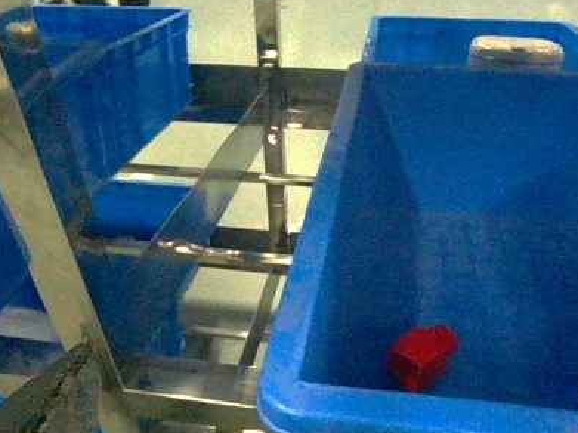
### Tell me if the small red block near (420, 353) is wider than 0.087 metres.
No.

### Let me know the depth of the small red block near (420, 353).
Approx. 45.3 centimetres.

